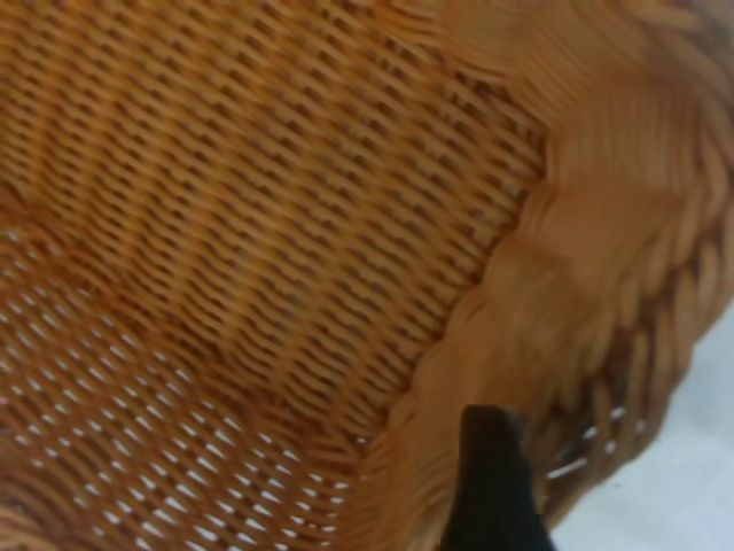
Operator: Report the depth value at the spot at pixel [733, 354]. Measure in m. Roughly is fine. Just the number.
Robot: 0.20
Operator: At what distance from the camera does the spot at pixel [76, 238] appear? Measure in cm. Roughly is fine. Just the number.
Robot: 25
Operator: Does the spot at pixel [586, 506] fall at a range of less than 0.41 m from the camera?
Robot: Yes.
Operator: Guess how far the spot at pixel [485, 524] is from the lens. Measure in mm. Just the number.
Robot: 87
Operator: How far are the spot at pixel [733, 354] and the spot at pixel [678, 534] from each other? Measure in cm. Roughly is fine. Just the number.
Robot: 6
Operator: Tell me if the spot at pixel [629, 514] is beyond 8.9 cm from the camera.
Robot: Yes.
